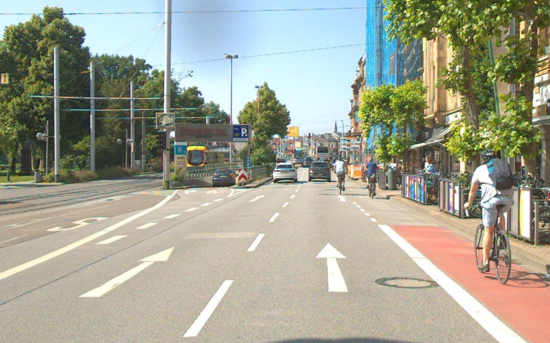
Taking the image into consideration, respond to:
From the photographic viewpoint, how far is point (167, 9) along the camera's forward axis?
42.2 m

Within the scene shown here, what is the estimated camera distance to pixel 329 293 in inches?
330

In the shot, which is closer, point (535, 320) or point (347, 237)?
point (535, 320)

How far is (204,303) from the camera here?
804 centimetres

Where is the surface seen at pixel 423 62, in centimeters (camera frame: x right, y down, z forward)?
(1028, -720, 4700)

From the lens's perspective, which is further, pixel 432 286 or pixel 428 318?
pixel 432 286

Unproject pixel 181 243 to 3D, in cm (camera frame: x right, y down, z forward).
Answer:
(-191, 141, 1447)

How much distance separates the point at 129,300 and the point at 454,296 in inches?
153

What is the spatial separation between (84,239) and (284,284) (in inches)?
328

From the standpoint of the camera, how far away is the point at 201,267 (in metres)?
10.9

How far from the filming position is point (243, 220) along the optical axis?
19.4 metres

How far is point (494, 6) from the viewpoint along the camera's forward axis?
52.0 ft

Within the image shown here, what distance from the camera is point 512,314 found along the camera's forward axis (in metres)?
7.29

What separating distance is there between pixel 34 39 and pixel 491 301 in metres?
64.9

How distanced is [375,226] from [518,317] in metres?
10.6

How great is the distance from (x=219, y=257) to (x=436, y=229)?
23.1 ft

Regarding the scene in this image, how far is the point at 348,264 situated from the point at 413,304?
123 inches

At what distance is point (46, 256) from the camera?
1310 cm

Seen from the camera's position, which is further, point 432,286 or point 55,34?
point 55,34

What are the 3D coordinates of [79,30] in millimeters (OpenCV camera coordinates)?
(-18903, -13067, 68698)

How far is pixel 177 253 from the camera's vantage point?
42.1 ft

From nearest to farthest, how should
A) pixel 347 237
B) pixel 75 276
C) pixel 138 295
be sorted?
pixel 138 295
pixel 75 276
pixel 347 237

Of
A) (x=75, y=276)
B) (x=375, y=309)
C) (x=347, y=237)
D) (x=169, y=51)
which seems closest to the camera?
(x=375, y=309)
